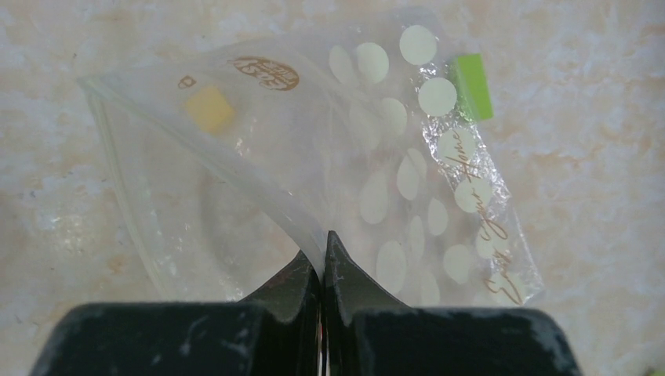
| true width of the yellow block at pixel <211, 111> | 28 millimeters |
